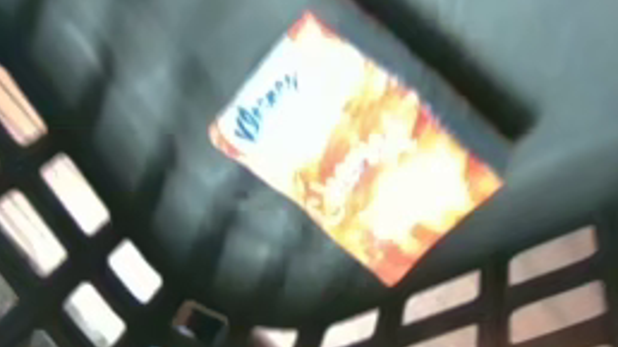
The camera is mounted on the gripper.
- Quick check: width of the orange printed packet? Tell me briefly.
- Somewhere near 7.0cm.
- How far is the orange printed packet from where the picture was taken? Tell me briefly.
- 21.7cm or so.
